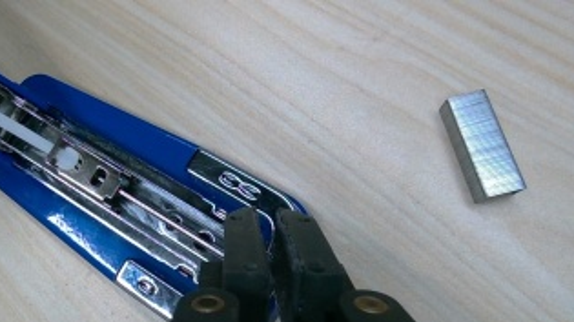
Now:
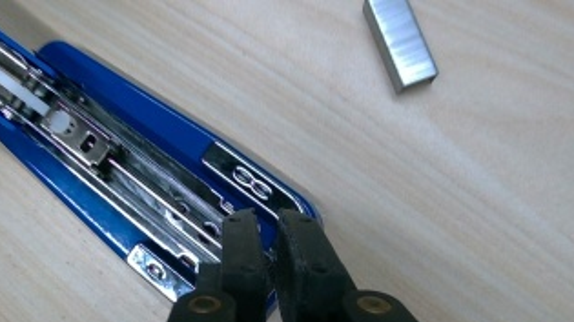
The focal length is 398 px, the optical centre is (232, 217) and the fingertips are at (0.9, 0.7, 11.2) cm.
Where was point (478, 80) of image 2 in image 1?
[566, 197]
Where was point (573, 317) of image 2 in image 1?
out of view
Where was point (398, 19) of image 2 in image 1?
[482, 125]
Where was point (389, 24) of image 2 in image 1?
[471, 130]
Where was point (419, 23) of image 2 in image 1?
[504, 132]
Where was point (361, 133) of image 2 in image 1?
[434, 241]
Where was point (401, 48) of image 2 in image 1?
[485, 157]
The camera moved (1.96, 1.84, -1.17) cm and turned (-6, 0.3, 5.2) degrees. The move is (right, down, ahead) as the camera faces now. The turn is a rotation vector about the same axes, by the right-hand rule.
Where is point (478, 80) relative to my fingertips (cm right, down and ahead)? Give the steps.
Match in image 1: (566, 197)
Lens distortion: small
Corrected for the turn = (566, 197) rotated by (6, -0.3, -5.2) degrees = (562, 124)
Shift in x = 562 - 478 = 84 px
Pixels from centre = 562 - 232 = 330 px
Depth = (focal length * move right - pixels from centre * move ahead) / shift = (398 * 1.96 - 330 * (-1.17)) / 84 = (780.08 - (-386.1)) / 84 = 1166.18 / 84 = 13.9 cm
Right of the camera ~ 8.7 cm
Down from the camera ~ -4.9 cm
From the fingertips = (right, down, depth) - fingertips = (8.7, -4.9, 13.9) - (0.9, 0.7, 11.2) = (7.8, -5.6, 2.7) cm
Between the fingers? no
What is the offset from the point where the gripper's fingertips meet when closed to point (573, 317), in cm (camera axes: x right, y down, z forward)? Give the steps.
Match in image 1: out of view, so can't triangulate
Depth by eye ~ 12.7 cm
Right of the camera = (x - centre x) * depth / focal length = (573 - 232) * 12.7 / 398 = 10.9 cm
Down from the camera = (y - centre y) * depth / focal length = (317 - 217) * 12.7 / 398 = 3.2 cm
From the fingertips = (right, down, depth) - fingertips = (10.9, 3.2, 12.7) - (0.9, 0.7, 11.2) = (10.0, 2.5, 1.5) cm
Between the fingers? no
